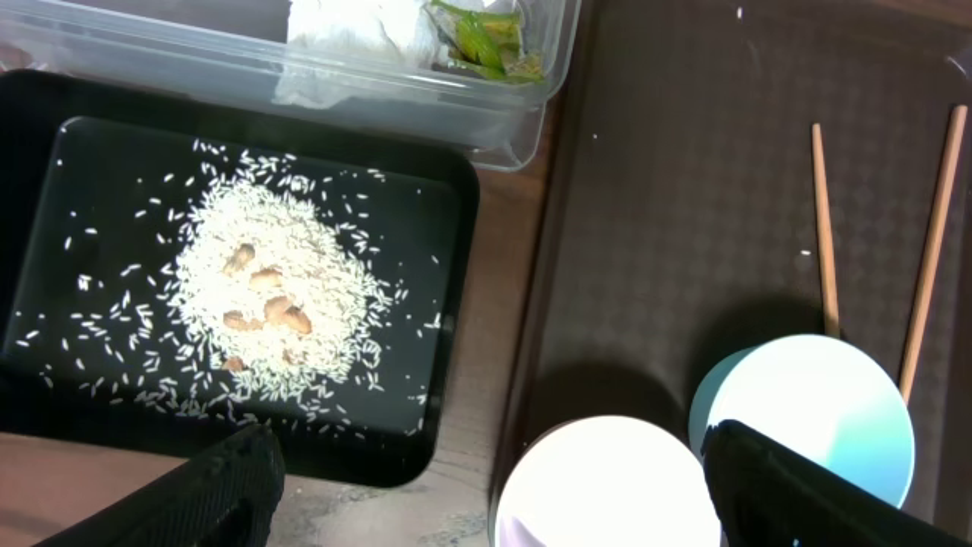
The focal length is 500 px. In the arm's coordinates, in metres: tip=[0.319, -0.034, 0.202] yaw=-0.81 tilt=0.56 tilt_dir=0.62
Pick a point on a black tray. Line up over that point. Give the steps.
Black tray: at (93, 135)
Spot straight below the gripper: (455, 363)
Gap right in the image ≈ -0.225 m
Gap up in the image ≈ 0.136 m
Image right, in the arm's axes = (cos(yaw), sin(yaw)) = (cos(-0.81), sin(-0.81)) = (0.689, -0.724)
Image up, in the arm's axes = (-sin(yaw), cos(yaw)) = (0.724, 0.689)
Move = gap right × image right + gap up × image up = -0.225 × (0.689, -0.724) + 0.136 × (0.724, 0.689) = (-0.057, 0.257) m
Goal = tip + move = (0.319, -0.034) + (-0.057, 0.257) = (0.262, 0.223) m
Length of the move = √((-0.057)² + 0.257²) = 0.263 m
Lined up to begin with (within 0.02 m)? 0.263 ≥ 0.02, so no
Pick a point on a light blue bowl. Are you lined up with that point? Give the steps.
Light blue bowl: at (801, 386)
Spot straight below the gripper: (455, 363)
Gap right in the image ≈ 0.211 m
Gap up in the image ≈ -0.013 m
Image right, in the arm's axes = (cos(yaw), sin(yaw)) = (cos(-0.81), sin(-0.81)) = (0.689, -0.724)
Image up, in the arm's axes = (-sin(yaw), cos(yaw)) = (0.724, 0.689)
Move = gap right × image right + gap up × image up = 0.211 × (0.689, -0.724) + (-0.013) × (0.724, 0.689) = (0.136, -0.162) m
Goal = tip + move = (0.319, -0.034) + (0.136, -0.162) = (0.455, -0.196) m
Length of the move = √(0.136² + (-0.162)²) = 0.212 m
Lined up (within 0.02 m)? 0.212 ≥ 0.02, so no
